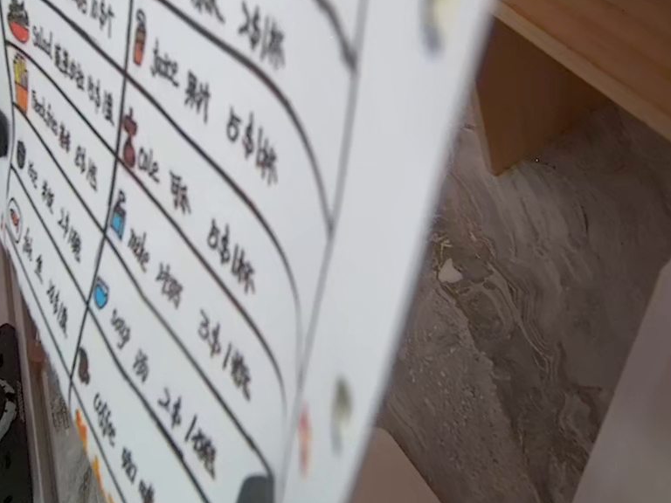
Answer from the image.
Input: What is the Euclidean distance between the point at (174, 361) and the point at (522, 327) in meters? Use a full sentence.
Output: In the real scene, the point at (174, 361) and the point at (522, 327) are separated by 0.396m, point to point.
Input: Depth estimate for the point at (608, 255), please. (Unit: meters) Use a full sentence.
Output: In camera coordinates, the point at (608, 255) has a depth of 0.486m.
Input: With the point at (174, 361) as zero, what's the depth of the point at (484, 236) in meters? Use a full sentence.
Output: From the viewpoint, the point at (484, 236) is farther than the point at (174, 361) by approximately 0.400m.
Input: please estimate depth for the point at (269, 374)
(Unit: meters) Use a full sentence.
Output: Seen from the camera, the point at (269, 374) lies at a depth of 0.095m.
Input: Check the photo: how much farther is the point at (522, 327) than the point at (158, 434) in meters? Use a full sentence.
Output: Along the optical axis, the point at (522, 327) is offset behind the point at (158, 434) by 0.347m.
